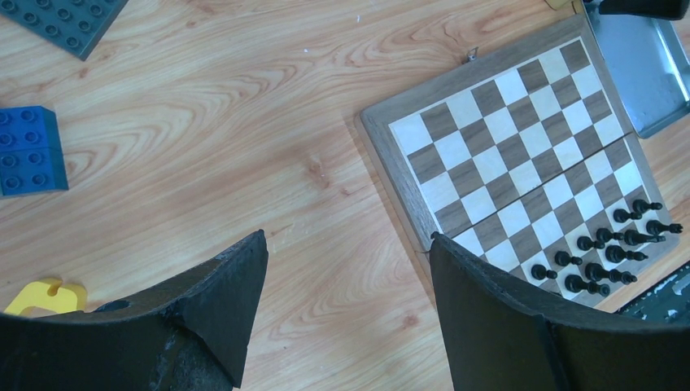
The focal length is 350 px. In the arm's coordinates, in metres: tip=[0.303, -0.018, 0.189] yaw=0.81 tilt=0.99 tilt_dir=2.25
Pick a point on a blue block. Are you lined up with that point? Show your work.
Blue block: pixel (32, 167)
Spot straight below the gripper: (308, 234)
Error right in the picture ≈ -0.210 m
Error up in the picture ≈ 0.048 m
Picture right, in the arm's axes = (cos(yaw), sin(yaw)) = (cos(0.81), sin(0.81)) = (0.689, 0.724)
Picture up, in the arm's axes = (-sin(yaw), cos(yaw)) = (-0.724, 0.689)
Move = error right × picture right + error up × picture up = -0.210 × (0.689, 0.724) + 0.048 × (-0.724, 0.689) = (-0.179, -0.119) m
Goal = tip + move = (0.303, -0.018) + (-0.179, -0.119) = (0.124, -0.137) m
Distance to move = √((-0.179)² + (-0.119)²) = 0.215 m
Lined up (within 0.02 m)? 0.215 ≥ 0.02, so no
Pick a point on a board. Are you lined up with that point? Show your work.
Board: pixel (513, 164)
Spot straight below the gripper: (308, 234)
Error right in the picture ≈ 0.202 m
Error up in the picture ≈ 0.071 m
Picture right, in the arm's axes = (cos(yaw), sin(yaw)) = (cos(0.81), sin(0.81)) = (0.689, 0.724)
Picture up, in the arm's axes = (-sin(yaw), cos(yaw)) = (-0.724, 0.689)
Move = error right × picture right + error up × picture up = 0.202 × (0.689, 0.724) + 0.071 × (-0.724, 0.689) = (0.088, 0.195) m
Goal = tip + move = (0.303, -0.018) + (0.088, 0.195) = (0.391, 0.177) m
Distance to move = √(0.088² + 0.195²) = 0.214 m
Lined up (within 0.02 m)? 0.214 ≥ 0.02, so no
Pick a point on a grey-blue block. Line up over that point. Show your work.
Grey-blue block: pixel (70, 22)
Spot straight below the gripper: (308, 234)
Error right in the picture ≈ -0.196 m
Error up in the picture ≈ 0.167 m
Picture right, in the arm's axes = (cos(yaw), sin(yaw)) = (cos(0.81), sin(0.81)) = (0.689, 0.724)
Picture up, in the arm's axes = (-sin(yaw), cos(yaw)) = (-0.724, 0.689)
Move = error right × picture right + error up × picture up = -0.196 × (0.689, 0.724) + 0.167 × (-0.724, 0.689) = (-0.256, -0.027) m
Goal = tip + move = (0.303, -0.018) + (-0.256, -0.027) = (0.047, -0.045) m
Distance to move = √((-0.256)² + (-0.027)²) = 0.257 m
Lined up to begin with (within 0.02 m)? 0.257 ≥ 0.02, so no
